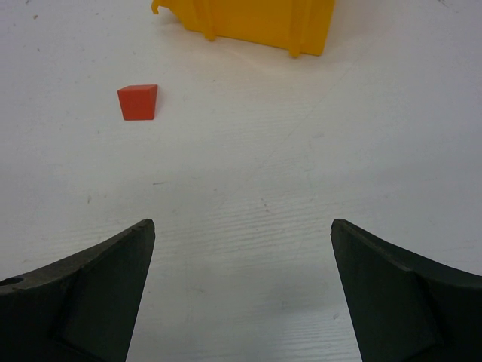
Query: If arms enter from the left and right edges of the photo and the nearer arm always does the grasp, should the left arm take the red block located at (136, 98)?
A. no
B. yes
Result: B
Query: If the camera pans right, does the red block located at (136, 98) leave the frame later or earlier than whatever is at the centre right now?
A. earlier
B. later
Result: A
